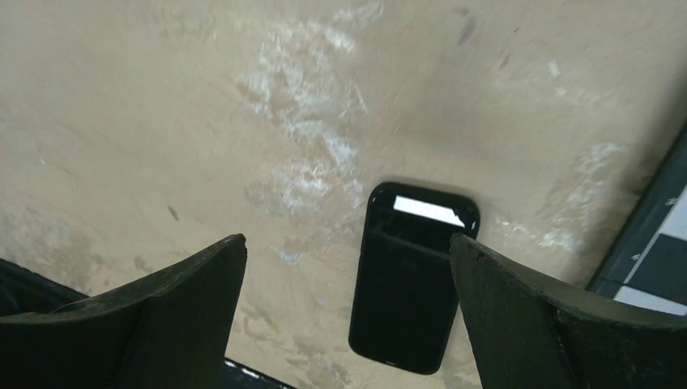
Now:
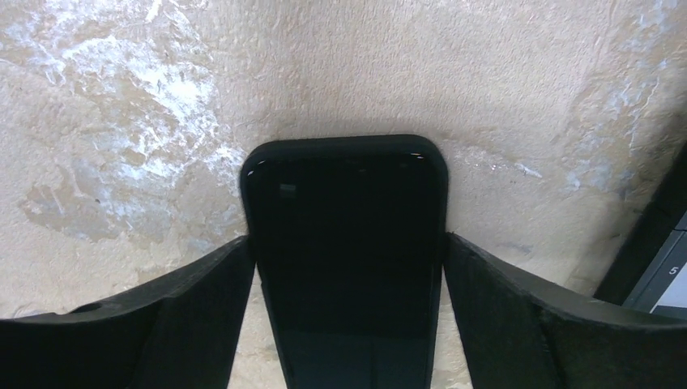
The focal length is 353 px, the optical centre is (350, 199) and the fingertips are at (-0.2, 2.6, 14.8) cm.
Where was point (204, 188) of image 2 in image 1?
[337, 200]
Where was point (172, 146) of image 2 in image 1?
[329, 175]
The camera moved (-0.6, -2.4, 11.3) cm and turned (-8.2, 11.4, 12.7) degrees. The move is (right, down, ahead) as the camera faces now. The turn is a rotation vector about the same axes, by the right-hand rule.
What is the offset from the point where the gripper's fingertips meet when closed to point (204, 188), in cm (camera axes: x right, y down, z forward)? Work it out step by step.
Same point in image 1: (337, 200)
Lens distortion: small
Without the rotation = (337, 200) rotated by (8.2, -11.4, -12.7) degrees = (260, 160)
Shift in x = 260 − 204 = 56 px
Pixels from centre = 260 − 350 = -90 px
Depth = (focal length × move right − pixels from centre × move ahead) / shift = (353 × (-0.6) − (-90) × 11.3) / 56 = (-211.8 − (-1017)) / 56 = 805.2 / 56 = 14.4 cm
Right of the camera = (x − centre x) × depth / focal length = (204 − 350) × 14.4 / 353 = -6.0 cm
Down from the camera = (y − centre y) × depth / focal length = (188 − 199) × 14.4 / 353 = -0.4 cm
Offset = (right, down, depth) − fingertips = (-6.0, -0.4, 14.4) − (-0.2, 2.6, 14.8) = (-5.8, -3.0, -0.4) cm
Between the fingers? no
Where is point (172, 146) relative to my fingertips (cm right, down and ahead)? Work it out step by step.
Same point in image 1: (329, 175)
Lens distortion: small
Without the rotation = (329, 175) rotated by (8.2, -11.4, -12.7) degrees = (245, 136)
Shift in x = 245 − 172 = 73 px
Pixels from centre = 245 − 350 = -105 px
Depth = (focal length × move right − pixels from centre × move ahead) / shift = (353 × (-0.6) − (-105) × 11.3) / 73 = (-211.8 − (-1186.5)) / 73 = 974.7 / 73 = 13.4 cm
Right of the camera = (x − centre x) × depth / focal length = (172 − 350) × 13.4 / 353 = -6.8 cm
Down from the camera = (y − centre y) × depth / focal length = (146 − 199) × 13.4 / 353 = -2.0 cm
Offset = (right, down, depth) − fingertips = (-6.8, -2.0, 13.4) − (-0.2, 2.6, 14.8) = (-6.6, -4.6, -1.4) cm
Between the fingers? no
